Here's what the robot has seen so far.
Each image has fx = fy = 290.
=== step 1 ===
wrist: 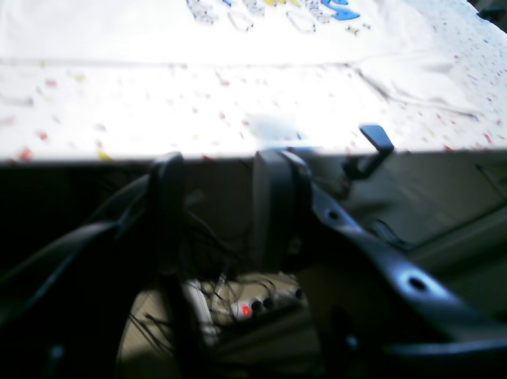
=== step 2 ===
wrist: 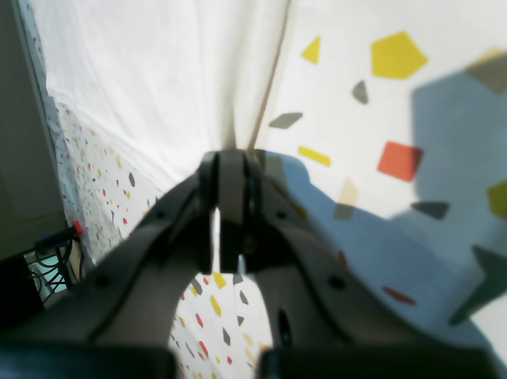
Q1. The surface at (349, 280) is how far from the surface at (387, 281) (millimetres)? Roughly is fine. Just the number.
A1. 48

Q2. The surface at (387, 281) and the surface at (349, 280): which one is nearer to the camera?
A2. surface at (349, 280)

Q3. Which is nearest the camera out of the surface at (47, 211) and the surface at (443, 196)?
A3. surface at (443, 196)

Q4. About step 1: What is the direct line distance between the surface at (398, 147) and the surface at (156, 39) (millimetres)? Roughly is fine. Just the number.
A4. 312

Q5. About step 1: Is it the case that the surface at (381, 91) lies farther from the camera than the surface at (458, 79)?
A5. no

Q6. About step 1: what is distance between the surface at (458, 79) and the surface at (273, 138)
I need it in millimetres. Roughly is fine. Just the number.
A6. 420

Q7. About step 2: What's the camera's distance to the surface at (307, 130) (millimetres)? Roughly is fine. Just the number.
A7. 114

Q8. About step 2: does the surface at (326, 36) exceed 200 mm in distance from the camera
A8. no

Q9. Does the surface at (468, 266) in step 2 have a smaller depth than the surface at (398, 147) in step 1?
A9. yes

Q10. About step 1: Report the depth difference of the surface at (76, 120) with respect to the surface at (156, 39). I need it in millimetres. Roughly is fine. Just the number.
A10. -94

